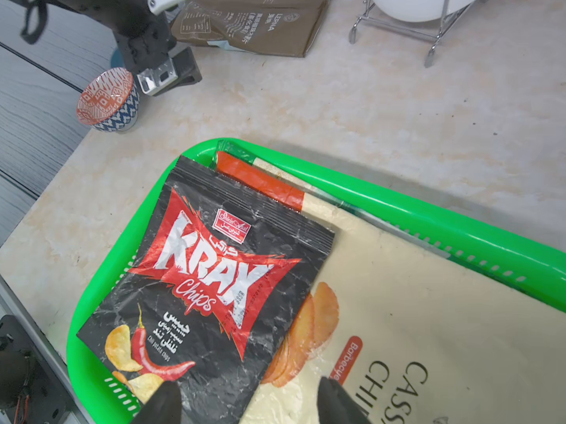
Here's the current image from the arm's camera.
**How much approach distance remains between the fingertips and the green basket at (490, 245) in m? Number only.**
0.092

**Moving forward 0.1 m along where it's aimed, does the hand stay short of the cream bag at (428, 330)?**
No.

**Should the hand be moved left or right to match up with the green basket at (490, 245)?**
right

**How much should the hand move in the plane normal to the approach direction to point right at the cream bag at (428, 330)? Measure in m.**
right by 0.110 / down by 0.034

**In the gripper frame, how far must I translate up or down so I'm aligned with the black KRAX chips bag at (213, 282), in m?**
down by 0.044

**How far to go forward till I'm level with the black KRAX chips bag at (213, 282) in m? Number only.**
0.119

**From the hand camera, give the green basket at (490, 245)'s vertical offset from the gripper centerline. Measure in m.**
up by 0.005

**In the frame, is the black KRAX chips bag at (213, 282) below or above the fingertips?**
Above.

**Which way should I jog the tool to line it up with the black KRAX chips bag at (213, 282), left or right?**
left

